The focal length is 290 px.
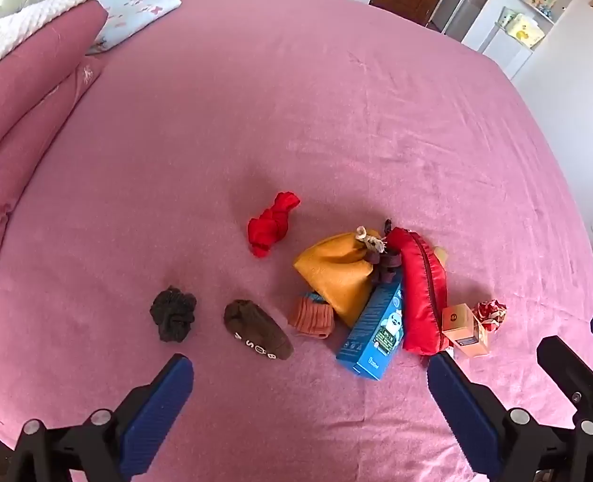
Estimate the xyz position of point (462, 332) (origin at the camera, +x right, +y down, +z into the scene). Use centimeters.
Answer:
(21.2, 11.2, 31.3)

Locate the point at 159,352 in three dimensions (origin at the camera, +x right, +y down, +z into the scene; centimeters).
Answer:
(-17.3, 13.3, 31.5)

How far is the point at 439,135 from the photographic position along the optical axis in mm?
610

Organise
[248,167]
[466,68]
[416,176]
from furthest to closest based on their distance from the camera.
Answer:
[466,68] → [416,176] → [248,167]

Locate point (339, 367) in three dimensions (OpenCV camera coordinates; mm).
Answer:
(54, 160, 341)

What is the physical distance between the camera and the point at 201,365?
31.8 centimetres

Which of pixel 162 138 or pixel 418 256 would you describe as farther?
pixel 162 138

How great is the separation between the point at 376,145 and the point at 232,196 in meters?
0.300

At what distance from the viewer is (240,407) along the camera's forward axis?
0.299 m

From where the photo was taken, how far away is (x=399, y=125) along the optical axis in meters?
0.593

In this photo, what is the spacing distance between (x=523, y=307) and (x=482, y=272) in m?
0.129

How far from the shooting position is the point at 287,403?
0.310 m

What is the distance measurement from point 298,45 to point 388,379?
84.4 cm

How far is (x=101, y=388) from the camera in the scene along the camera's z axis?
273 mm

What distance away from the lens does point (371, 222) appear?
455 millimetres

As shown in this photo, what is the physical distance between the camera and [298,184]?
467 millimetres

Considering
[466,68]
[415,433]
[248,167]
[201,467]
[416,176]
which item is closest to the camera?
[201,467]

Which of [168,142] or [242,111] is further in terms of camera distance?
[242,111]

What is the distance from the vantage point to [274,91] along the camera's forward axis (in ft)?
1.881

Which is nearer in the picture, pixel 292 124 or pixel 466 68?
pixel 292 124

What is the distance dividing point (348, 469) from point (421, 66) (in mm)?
1091

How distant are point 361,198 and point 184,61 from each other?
56.8 centimetres

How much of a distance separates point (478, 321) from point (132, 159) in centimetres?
61.7
